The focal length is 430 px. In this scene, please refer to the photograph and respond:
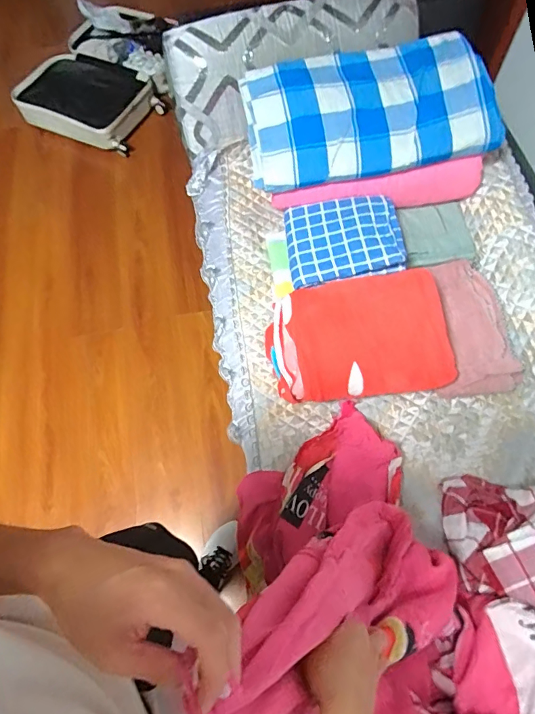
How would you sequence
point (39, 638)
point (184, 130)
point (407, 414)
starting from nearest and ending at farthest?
1. point (39, 638)
2. point (407, 414)
3. point (184, 130)

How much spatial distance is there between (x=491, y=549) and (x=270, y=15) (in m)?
1.366

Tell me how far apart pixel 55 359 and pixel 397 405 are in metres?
1.226

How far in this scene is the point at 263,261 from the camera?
3.986ft

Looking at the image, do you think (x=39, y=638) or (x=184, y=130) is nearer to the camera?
(x=39, y=638)

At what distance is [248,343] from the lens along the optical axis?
3.669ft

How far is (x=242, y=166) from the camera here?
1317 millimetres

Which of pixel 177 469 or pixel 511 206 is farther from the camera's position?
pixel 177 469

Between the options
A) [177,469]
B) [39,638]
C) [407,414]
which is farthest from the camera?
[177,469]

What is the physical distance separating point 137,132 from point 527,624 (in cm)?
208.5

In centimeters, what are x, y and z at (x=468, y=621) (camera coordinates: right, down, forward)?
(34.7, 45.6, 74.5)

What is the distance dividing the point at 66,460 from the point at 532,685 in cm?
130.0

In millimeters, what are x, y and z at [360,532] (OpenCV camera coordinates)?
(143, 269, 664)

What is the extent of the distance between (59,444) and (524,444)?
134.8 centimetres

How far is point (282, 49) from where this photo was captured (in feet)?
3.790

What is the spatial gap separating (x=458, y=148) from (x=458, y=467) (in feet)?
2.406

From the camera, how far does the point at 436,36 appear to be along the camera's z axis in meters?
1.080

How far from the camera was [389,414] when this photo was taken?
102.1cm

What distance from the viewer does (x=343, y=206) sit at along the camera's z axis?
1.077m

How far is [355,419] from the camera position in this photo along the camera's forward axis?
0.990m

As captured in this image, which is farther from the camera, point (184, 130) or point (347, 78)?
point (184, 130)

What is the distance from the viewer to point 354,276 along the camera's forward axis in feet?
3.260

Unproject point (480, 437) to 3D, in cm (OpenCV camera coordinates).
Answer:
(48.3, 18.2, 97.9)
